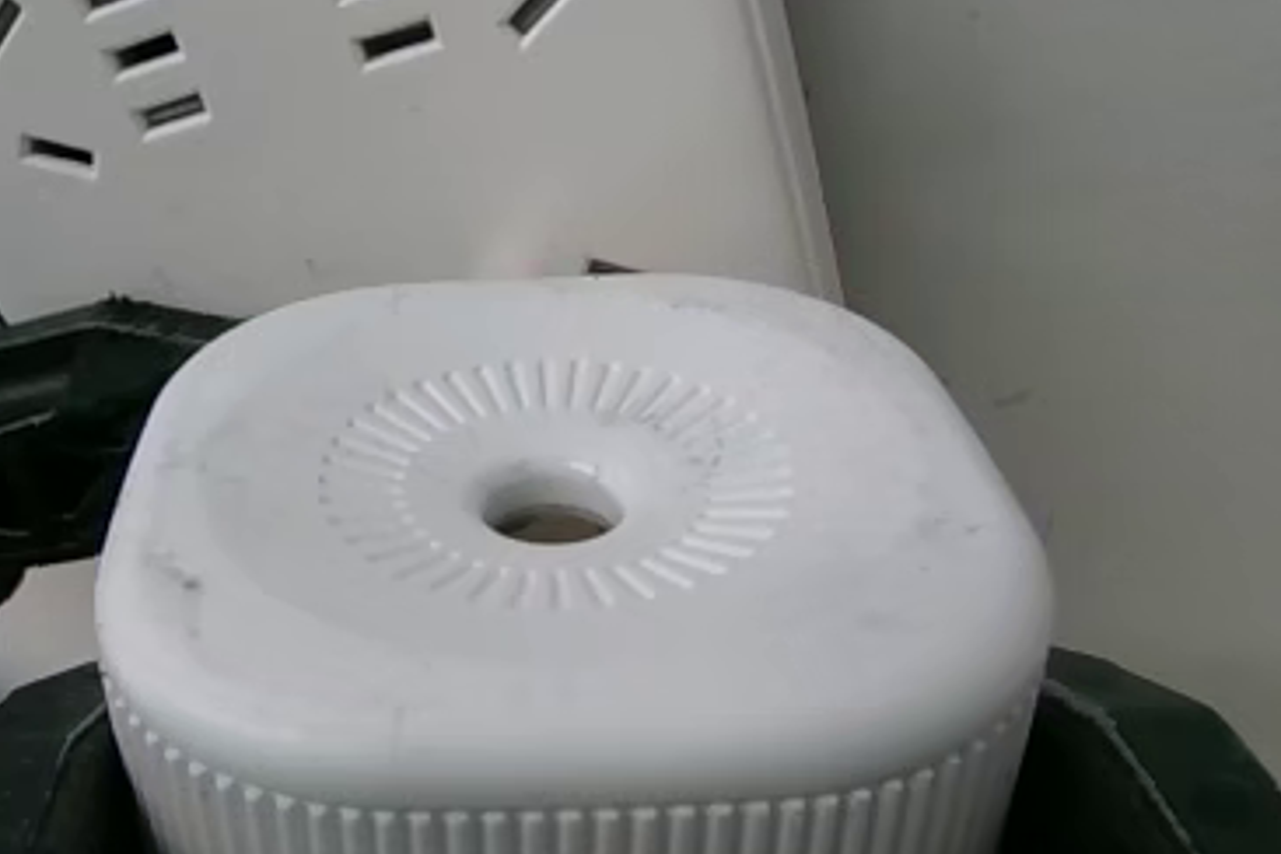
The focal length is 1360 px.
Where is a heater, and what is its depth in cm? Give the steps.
Location: (575, 607)
Opposite edges: (124, 747), (1023, 747)
Span in pixels = 1023 - 124 = 899 px
Physical span ~ 4.9 cm
Depth = focal length * physical span / span in pixels = 1360 * 4.9 / 899 = 7.4 cm
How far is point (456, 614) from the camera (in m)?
0.073
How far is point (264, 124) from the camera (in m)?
0.125
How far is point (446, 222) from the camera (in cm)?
12.7
